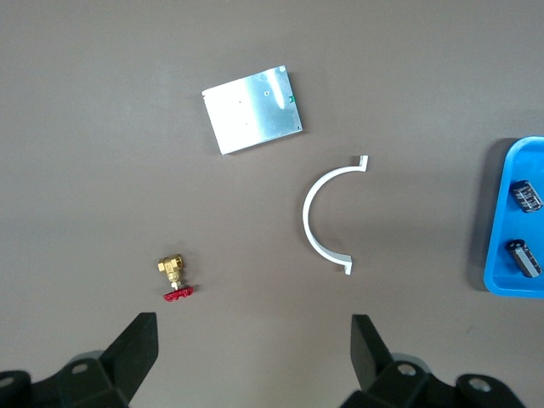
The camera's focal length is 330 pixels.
When pixel columns are numbered from the left, which object has the smaller column index, the curved white strip or the electrolytic capacitor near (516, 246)? Answer in JSON.
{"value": "the curved white strip"}
Once the image is turned upside down by a half-turn rotation, is the electrolytic capacitor on the right or left of the curved white strip? Answer in JSON.
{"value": "left"}
